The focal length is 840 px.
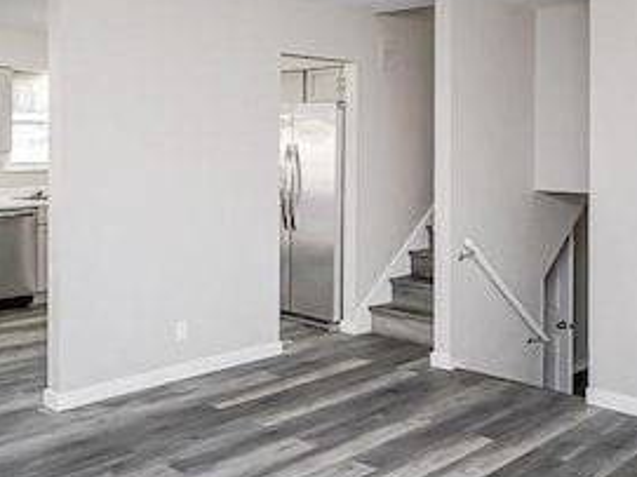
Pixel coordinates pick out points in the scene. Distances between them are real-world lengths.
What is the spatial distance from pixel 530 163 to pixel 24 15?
3997 mm

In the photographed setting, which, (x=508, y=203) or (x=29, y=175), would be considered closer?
(x=508, y=203)

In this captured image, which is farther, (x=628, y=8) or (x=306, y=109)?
(x=306, y=109)

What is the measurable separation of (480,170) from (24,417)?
3197 mm

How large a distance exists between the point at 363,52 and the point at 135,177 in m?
2.26

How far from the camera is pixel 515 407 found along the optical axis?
15.4ft

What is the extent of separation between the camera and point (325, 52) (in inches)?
232

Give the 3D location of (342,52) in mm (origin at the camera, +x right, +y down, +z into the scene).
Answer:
(169, -1357, 6043)

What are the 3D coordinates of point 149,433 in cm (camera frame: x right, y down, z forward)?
(-84, 96, 421)

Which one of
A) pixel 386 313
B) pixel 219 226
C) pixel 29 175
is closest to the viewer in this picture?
pixel 219 226

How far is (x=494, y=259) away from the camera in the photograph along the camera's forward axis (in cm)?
582

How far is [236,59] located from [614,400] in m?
3.01

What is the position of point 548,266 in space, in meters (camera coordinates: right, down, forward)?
(1.74, 0.21, 6.41)

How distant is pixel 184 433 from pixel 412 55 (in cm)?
374

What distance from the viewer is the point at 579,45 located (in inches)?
229

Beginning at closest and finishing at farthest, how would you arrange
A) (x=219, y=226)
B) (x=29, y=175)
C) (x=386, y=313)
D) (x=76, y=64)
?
(x=76, y=64)
(x=219, y=226)
(x=386, y=313)
(x=29, y=175)

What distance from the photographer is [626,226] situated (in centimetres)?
458

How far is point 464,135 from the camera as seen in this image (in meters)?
5.45

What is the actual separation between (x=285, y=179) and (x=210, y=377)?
6.60 feet

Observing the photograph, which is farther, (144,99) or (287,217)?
(287,217)

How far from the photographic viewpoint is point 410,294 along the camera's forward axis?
6416 millimetres

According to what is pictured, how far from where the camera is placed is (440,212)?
5417 mm

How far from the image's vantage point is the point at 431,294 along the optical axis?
625 cm
